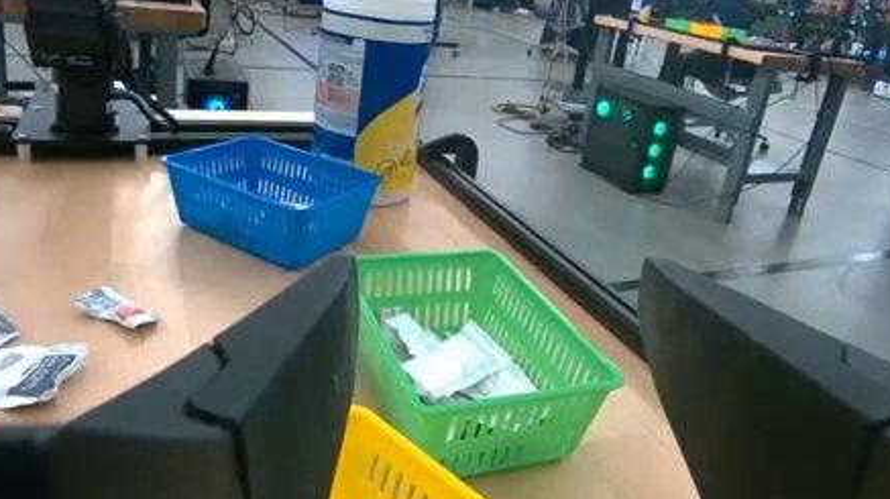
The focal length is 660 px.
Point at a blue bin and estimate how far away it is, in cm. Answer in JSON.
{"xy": [290, 227], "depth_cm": 50.9}
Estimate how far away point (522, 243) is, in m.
0.628
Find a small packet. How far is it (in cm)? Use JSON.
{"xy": [104, 304], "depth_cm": 44.4}
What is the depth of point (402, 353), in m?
0.398
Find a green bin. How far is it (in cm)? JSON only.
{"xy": [483, 436], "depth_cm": 33.6}
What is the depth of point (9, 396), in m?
0.346
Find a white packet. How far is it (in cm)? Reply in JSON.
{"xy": [17, 379], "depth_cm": 35.8}
